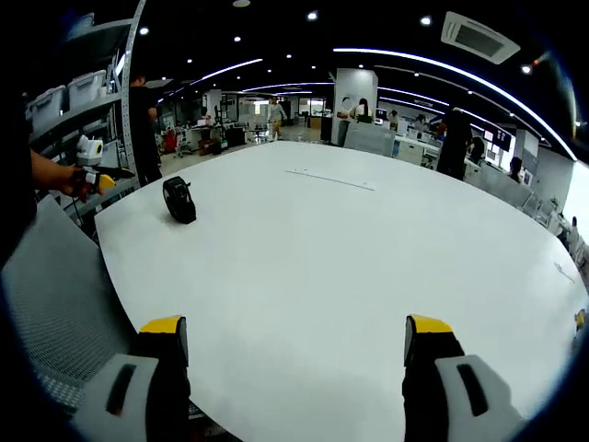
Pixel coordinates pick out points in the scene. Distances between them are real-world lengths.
The spot at (257, 135) lies at a distance from the spot at (292, 281) of about 5.79 m.
Depth comparison of the spot at (236, 342) and the spot at (257, 135): the farther is the spot at (257, 135).
The spot at (196, 150) appears at a camera distance of 4.38 m.
The estimated depth of the spot at (375, 102) from the camera is 4.66 m.
